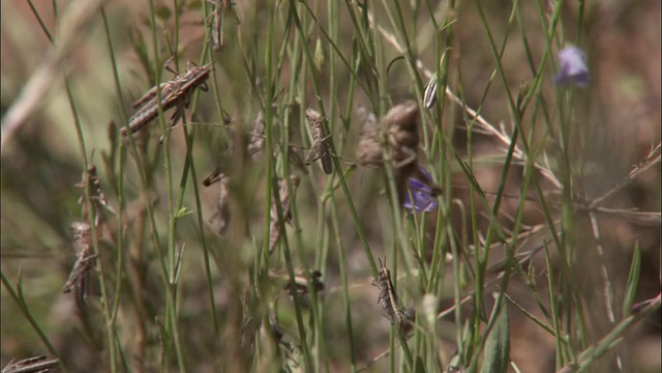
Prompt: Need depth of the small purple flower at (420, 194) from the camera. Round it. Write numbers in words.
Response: Forty-one centimetres

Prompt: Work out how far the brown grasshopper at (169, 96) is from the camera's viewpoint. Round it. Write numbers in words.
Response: Forty-one centimetres

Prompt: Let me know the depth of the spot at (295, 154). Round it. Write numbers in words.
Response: Forty-four centimetres

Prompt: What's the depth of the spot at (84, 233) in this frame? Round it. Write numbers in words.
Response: Forty-five centimetres

